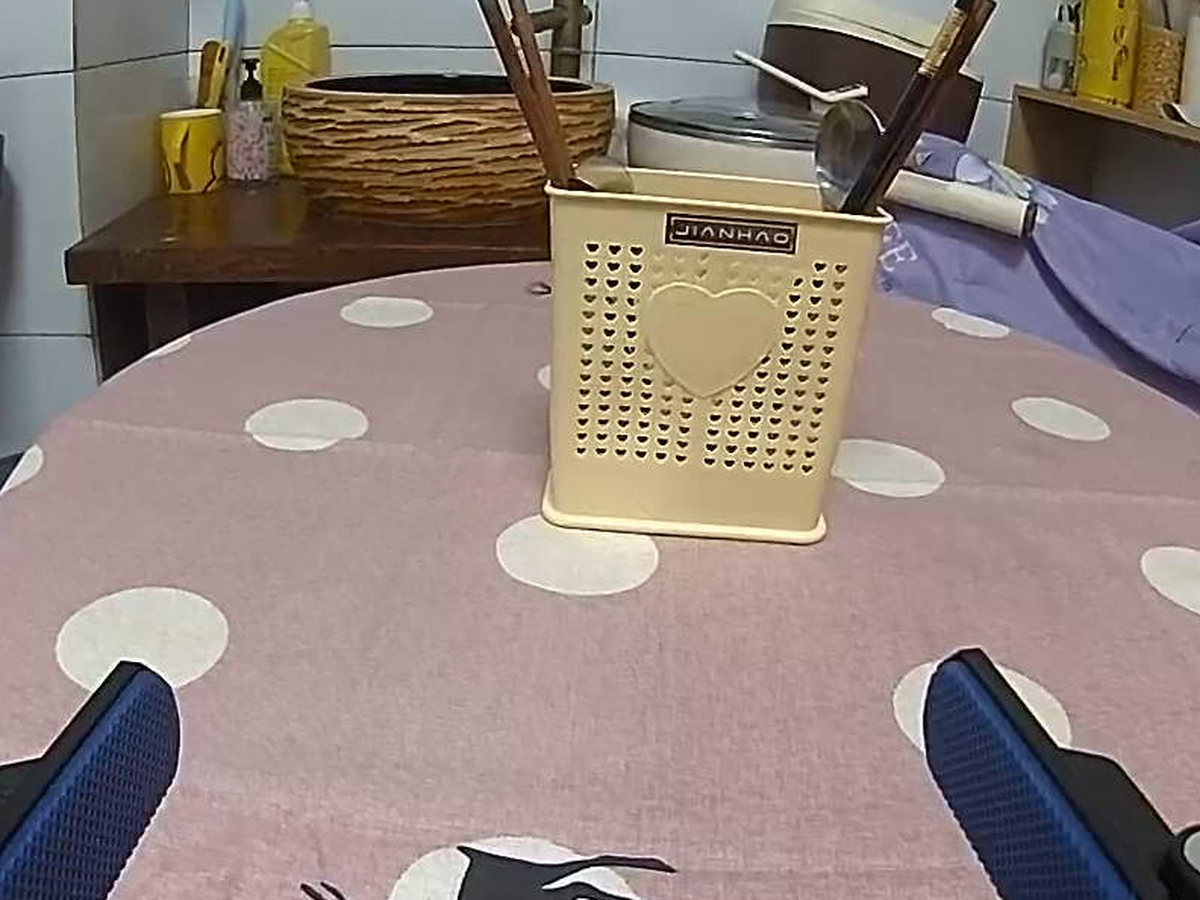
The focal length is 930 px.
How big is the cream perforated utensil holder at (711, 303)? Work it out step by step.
Physical size ≈ 16.9 cm
Opposite edges: (695, 534), (721, 175)
Apparent size = √((721 - 695)² + (534 - 175)²) = 360 px
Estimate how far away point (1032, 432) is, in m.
0.549
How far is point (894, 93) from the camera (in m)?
1.096
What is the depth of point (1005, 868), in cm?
8.5
